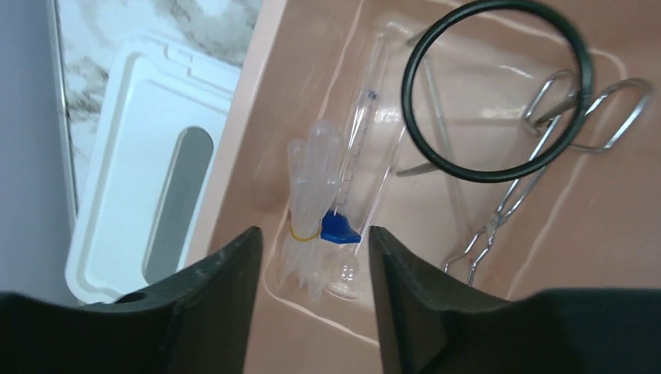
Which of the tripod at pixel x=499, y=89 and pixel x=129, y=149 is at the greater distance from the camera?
Pixel x=129, y=149.

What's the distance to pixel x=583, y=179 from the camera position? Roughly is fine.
Approx. 9 in.

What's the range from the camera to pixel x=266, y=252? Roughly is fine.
Approx. 11 in.

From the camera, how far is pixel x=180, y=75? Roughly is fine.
Approx. 12 in.

